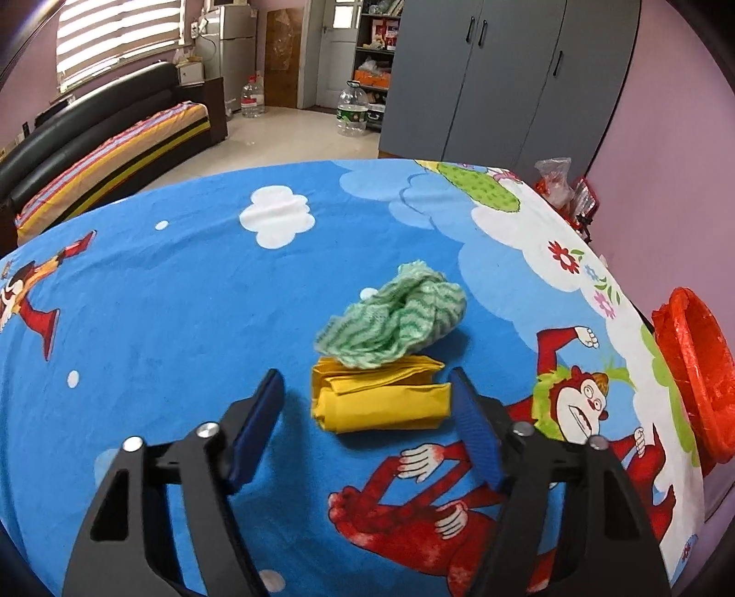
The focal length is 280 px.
Please tell me whether the spot at [186, 169] or the spot at [560, 281] is farther from the camera. Use a full sentence. Of the spot at [186, 169] and the spot at [560, 281], the camera is farther from the spot at [186, 169].
Less than 700 mm between the lens and the spot at [473, 109]? Write 1 for yes and 0 for no. 0
Ranking the spot at [239, 99] and the spot at [454, 119] by distance from the camera, which comes out farther? Use a full sentence. Of the spot at [239, 99] and the spot at [454, 119], the one with the larger depth is the spot at [239, 99].
How far back from the lens is the spot at [401, 166] in mm? No need to be exact. Use a full sentence. The spot at [401, 166] sits 285 mm from the camera.
From the camera, how far is the spot at [494, 74] in mm? No need to be exact. Use a full sentence. The camera is separated from the spot at [494, 74] by 962 mm.
distance from the spot at [494, 74] to the spot at [454, 119] in mm? No need to be exact. Use a full sentence. The Euclidean distance from the spot at [494, 74] to the spot at [454, 119] measures 365 mm.
